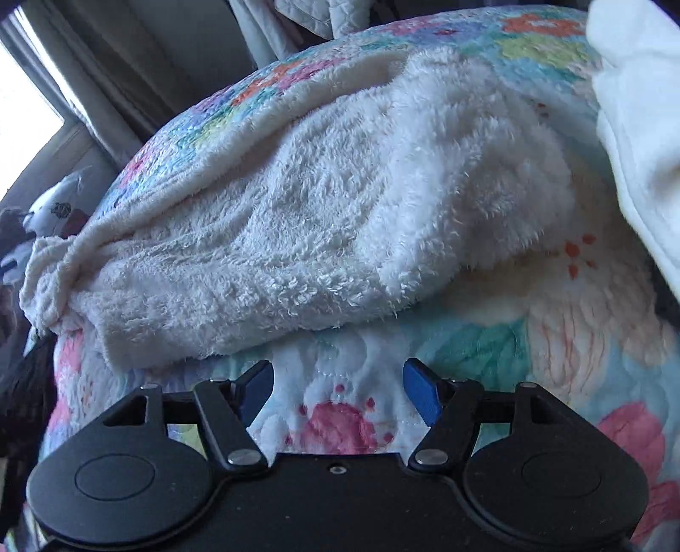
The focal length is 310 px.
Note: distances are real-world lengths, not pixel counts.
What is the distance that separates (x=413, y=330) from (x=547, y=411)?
0.099 m

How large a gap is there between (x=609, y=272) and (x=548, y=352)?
0.063 meters

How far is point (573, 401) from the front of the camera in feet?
0.364

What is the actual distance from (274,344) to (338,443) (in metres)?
0.075

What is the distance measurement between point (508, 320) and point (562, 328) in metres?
0.030

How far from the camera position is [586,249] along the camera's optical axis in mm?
138

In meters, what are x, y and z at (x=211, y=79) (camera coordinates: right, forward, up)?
(-0.602, 1.175, 1.046)

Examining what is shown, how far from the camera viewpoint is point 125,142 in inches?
37.05

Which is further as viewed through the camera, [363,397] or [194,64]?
[194,64]

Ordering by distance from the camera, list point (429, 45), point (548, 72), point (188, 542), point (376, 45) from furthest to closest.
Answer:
1. point (376, 45)
2. point (429, 45)
3. point (548, 72)
4. point (188, 542)

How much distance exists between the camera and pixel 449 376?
0.482 ft

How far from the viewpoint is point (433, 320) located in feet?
0.542

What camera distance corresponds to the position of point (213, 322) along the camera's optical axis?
0.181m

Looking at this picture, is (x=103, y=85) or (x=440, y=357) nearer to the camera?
(x=440, y=357)

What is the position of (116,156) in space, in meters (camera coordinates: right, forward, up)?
(-0.889, 0.962, 0.564)

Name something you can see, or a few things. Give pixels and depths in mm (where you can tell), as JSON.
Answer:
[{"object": "smoother white cloth", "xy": [638, 140]}, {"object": "floral quilted bedspread", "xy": [489, 353], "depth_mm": 143}, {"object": "fluffy white fleece garment", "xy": [323, 221]}]

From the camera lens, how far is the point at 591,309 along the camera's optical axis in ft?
0.410

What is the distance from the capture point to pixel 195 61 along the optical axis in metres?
1.104
